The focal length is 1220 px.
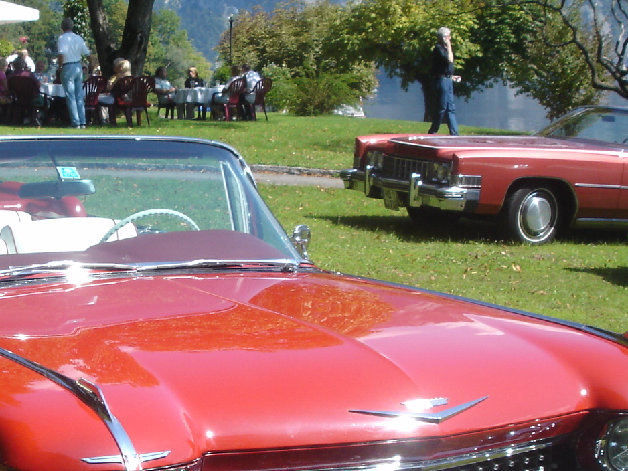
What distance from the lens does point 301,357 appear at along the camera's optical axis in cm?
306

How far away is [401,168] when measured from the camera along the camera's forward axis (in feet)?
39.8

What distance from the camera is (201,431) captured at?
2.65m

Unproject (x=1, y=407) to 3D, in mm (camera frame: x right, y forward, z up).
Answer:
(-667, 2541, -367)

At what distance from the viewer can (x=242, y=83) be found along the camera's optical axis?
27.9 metres

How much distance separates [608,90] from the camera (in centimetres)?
2573

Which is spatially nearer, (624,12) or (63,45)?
(63,45)

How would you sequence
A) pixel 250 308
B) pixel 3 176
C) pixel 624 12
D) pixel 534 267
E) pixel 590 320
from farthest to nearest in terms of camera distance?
pixel 624 12 > pixel 534 267 > pixel 590 320 > pixel 3 176 > pixel 250 308

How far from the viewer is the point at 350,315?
11.7 ft

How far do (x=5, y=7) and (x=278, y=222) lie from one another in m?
24.7

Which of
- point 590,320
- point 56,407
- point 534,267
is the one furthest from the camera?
point 534,267

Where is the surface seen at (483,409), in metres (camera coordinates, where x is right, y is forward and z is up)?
(0.41, 3.01, -0.42)

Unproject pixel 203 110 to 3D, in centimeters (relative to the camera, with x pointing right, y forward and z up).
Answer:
(-264, 2943, 300)

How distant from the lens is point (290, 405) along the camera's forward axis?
9.14ft

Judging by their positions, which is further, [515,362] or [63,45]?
[63,45]

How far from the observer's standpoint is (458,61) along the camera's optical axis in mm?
37068

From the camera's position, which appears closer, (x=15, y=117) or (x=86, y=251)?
(x=86, y=251)

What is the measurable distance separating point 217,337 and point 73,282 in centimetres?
74

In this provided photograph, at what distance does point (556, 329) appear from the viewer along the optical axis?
3.66 meters

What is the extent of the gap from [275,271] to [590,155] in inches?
332

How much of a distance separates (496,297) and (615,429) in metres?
6.01

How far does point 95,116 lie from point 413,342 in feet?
66.9

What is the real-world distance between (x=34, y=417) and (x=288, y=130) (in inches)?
891
